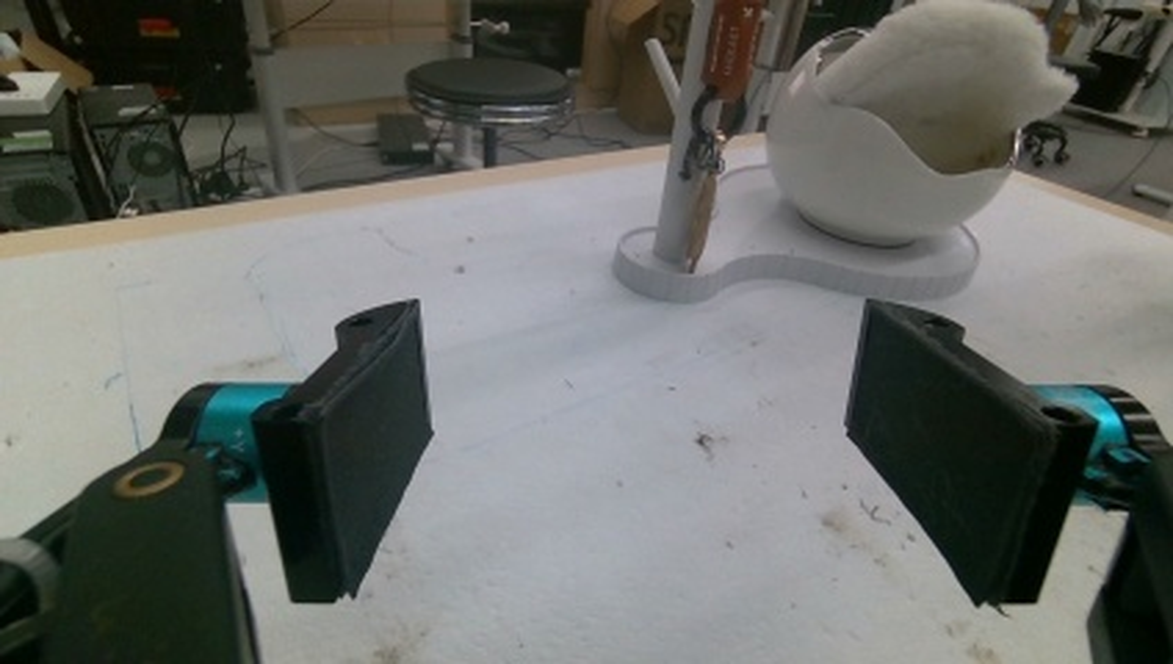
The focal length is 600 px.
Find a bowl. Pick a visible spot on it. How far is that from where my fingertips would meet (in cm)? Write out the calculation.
Where the fingertips would meet: at (637, 371), depth ≈ 11.4 cm
Bowl: at (864, 189), depth ≈ 31.7 cm
Ahead = object depth - fingertip depth = 31.7 - 11.4 = 20.3 cm
Right of the fingertips ≈ 13.8 cm
Down from the fingertips ≈ -8.3 cm
Total distance = sqrt(ahead^2 + right^2 + down^2) = sqrt(20.3^2 + 13.8^2 + (-8.3)^2) = 25.9 cm
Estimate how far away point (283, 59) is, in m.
1.530
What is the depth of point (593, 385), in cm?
24.4
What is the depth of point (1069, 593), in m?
0.186
